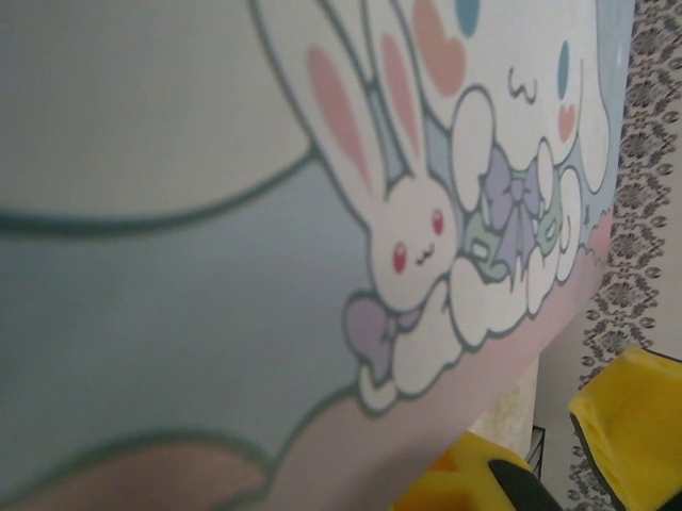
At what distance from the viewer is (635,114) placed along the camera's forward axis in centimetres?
49.2

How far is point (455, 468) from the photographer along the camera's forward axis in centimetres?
6.1

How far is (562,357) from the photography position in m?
0.539

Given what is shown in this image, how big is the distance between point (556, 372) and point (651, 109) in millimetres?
338

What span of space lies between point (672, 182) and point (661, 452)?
465 millimetres

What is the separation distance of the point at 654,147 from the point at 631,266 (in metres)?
0.141

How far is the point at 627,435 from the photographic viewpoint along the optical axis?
0.432 feet

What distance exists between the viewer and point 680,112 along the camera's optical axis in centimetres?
46.9

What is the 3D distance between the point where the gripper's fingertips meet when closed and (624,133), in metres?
0.566

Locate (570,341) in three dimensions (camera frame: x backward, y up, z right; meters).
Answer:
(-0.533, -0.105, 0.304)

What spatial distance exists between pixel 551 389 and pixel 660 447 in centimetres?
46.3

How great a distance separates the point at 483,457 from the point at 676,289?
21.64 inches

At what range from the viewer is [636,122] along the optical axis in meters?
0.492

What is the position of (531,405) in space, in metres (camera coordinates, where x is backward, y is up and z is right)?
(-0.482, -0.169, 0.229)

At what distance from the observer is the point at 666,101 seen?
476 millimetres

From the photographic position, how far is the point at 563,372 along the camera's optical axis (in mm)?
537

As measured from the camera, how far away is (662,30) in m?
0.477

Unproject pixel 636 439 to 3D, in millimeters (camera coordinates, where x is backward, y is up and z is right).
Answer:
(-132, -58, 97)
